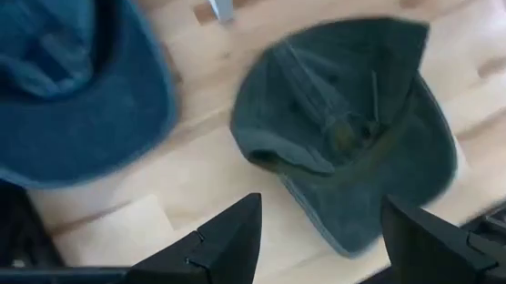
Operator question: how far should I jog the arm left/right and up/down to center on the blue hat at (78, 86) in cm? Answer: 20.6 centimetres to the left and 2.5 centimetres up to line up with the blue hat at (78, 86).
What depth does the camera see the blue hat at (78, 86) at in cm? Answer: Looks like 26.5 centimetres.
